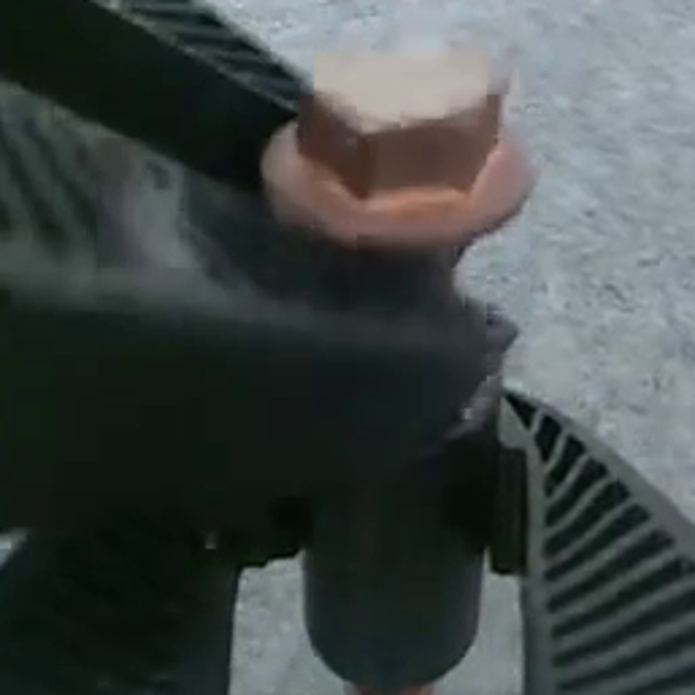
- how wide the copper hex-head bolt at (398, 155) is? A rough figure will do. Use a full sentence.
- The copper hex-head bolt at (398, 155) is roughly 20 millimeters across.
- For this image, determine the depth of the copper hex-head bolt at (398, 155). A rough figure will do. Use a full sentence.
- The depth of the copper hex-head bolt at (398, 155) is 91 millimeters.
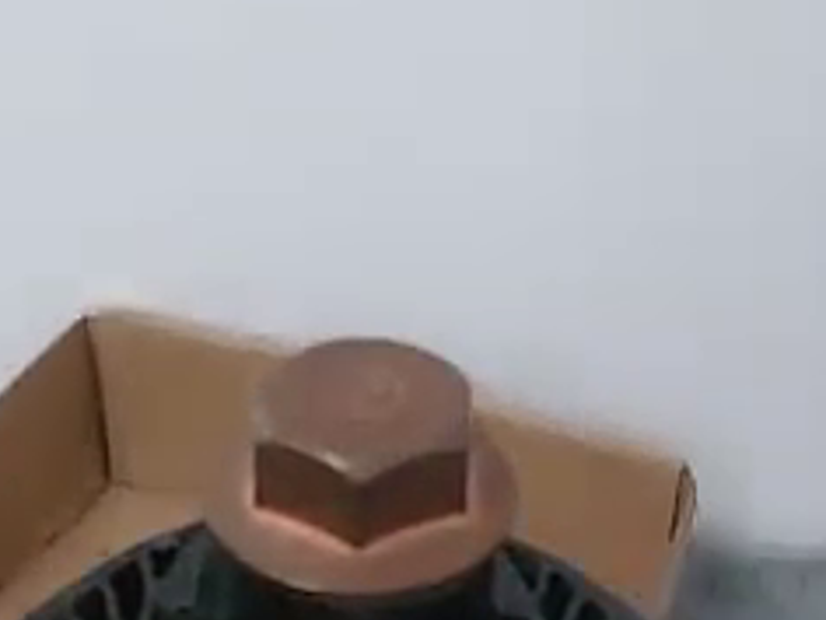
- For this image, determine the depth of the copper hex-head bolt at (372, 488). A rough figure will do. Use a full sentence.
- The depth of the copper hex-head bolt at (372, 488) is 108 millimeters.
